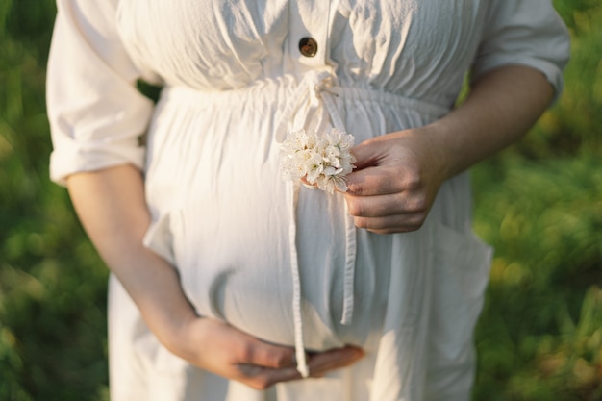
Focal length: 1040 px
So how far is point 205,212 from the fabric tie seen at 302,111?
approximately 5.1 in
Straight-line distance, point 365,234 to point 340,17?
approximately 7.6 in
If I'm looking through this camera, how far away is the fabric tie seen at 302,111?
approximately 36.4 in
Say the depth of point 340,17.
approximately 35.4 in
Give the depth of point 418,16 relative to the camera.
approximately 35.6 in
